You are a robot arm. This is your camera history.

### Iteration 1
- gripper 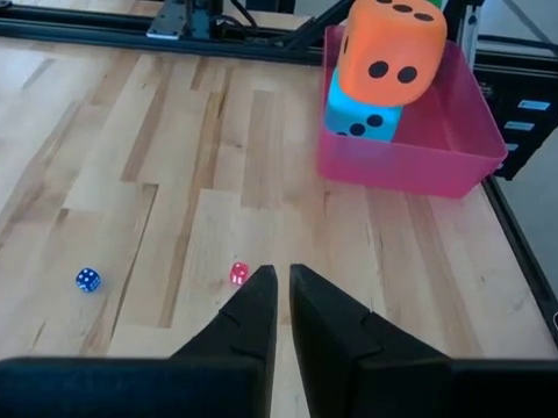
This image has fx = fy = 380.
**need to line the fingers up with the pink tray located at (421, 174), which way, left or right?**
The lateral correction needed for the pink tray located at (421, 174) is to the right.


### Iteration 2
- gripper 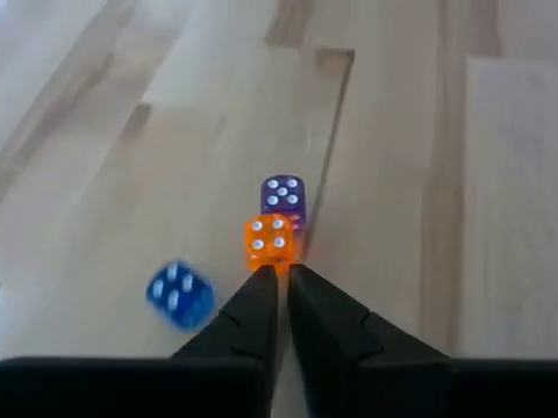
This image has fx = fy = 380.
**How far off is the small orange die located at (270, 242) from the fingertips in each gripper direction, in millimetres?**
I can touch the small orange die located at (270, 242) with my fingertips by moving 4 mm left, 11 mm up and 1 mm forward.

